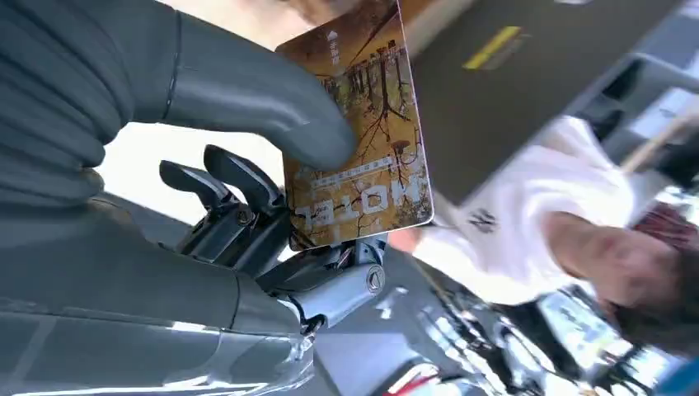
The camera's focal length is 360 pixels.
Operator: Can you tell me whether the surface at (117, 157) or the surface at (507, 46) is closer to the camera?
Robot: surface at (117, 157)
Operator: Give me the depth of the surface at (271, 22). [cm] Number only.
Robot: 37.5
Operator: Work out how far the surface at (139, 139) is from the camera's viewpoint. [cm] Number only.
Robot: 37.3
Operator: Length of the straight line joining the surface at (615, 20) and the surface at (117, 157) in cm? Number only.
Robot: 53.3
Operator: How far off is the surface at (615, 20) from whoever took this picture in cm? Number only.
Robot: 36.0
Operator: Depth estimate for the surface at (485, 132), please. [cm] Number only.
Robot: 37.8
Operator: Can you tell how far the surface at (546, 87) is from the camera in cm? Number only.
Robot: 36.4
